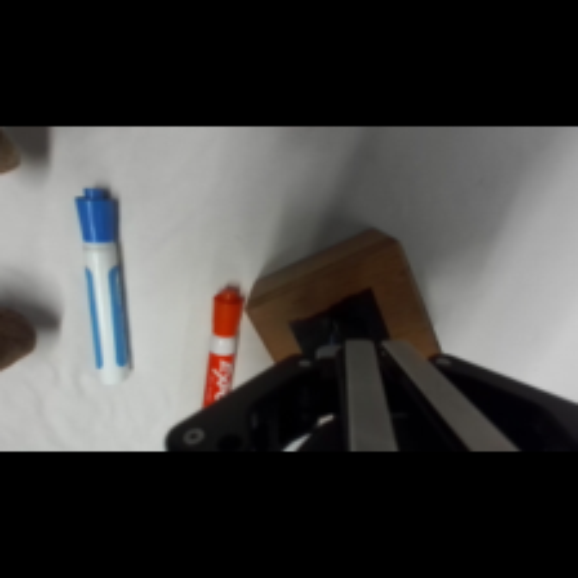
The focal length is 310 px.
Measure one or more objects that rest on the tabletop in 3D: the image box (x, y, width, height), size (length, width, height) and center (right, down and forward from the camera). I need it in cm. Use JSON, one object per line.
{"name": "blue marker", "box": [77, 188, 52, 196], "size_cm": [11.7, 1.8, 1.5], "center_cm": [-10.9, 0.2, 18.8]}

